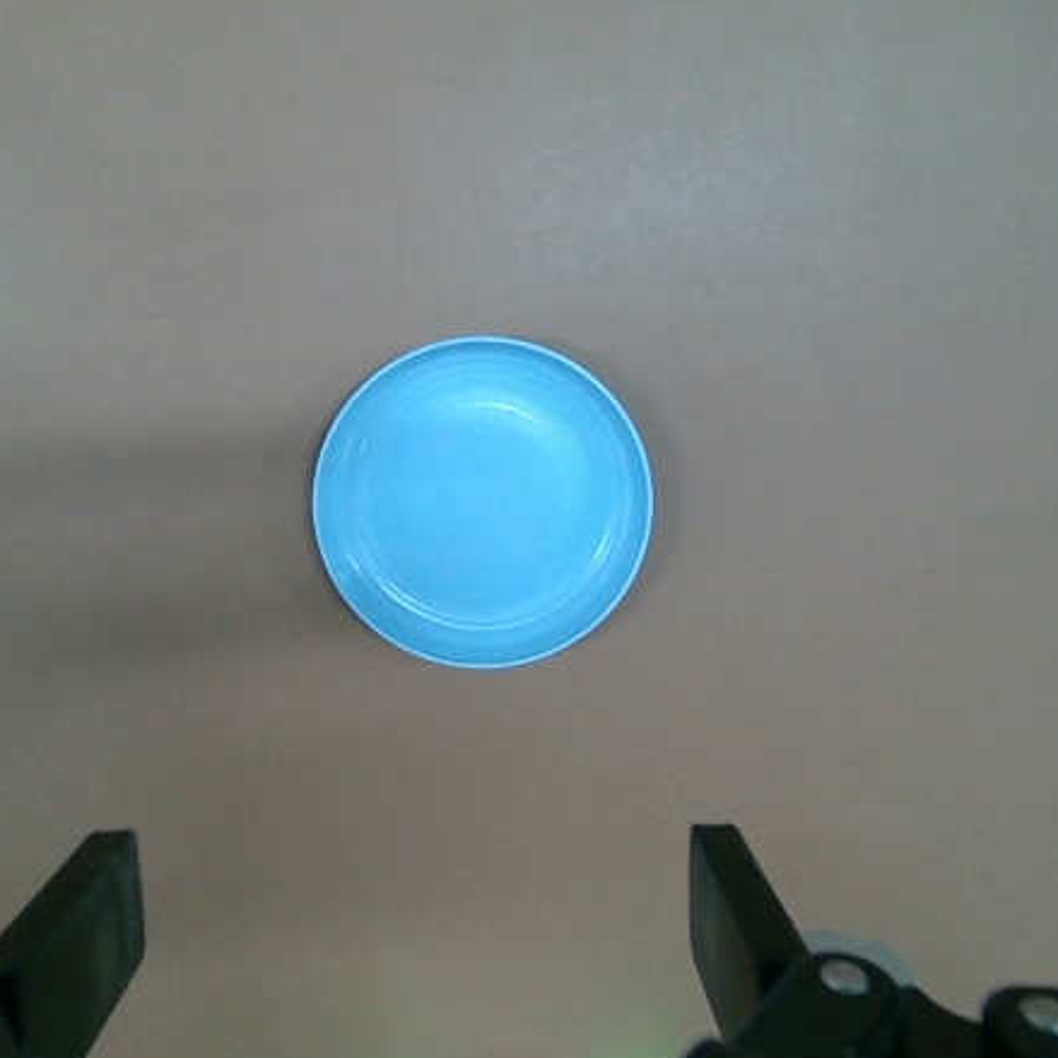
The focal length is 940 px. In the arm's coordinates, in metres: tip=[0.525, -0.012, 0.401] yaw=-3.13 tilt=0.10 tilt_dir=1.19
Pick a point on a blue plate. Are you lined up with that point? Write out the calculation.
Blue plate: pixel (483, 478)
Going straight down, the gripper lands at: (480, 462)
Error right in the image ~ 0.001 m
Error up in the image ~ -0.009 m
Image right, in the arm's axes = (cos(yaw), sin(yaw)) = (cos(-3.13), sin(-3.13)) = (-1.000, -0.012)
Image up, in the arm's axes = (-sin(yaw), cos(yaw)) = (0.012, -1.000)
Move = error right * image right + error up * image up = 0.001 * (-1.000, -0.012) + (-0.009) * (0.012, -1.000) = (-0.001, 0.009) m
New position = tip + move = (0.525, -0.012) + (-0.001, 0.009) = (0.524, -0.003) m
Length of the move = sqrt((-0.001)**2 + 0.009**2) = 0.009 m
Lined up (within 0.02 m)? 0.009 < 0.02, so yes
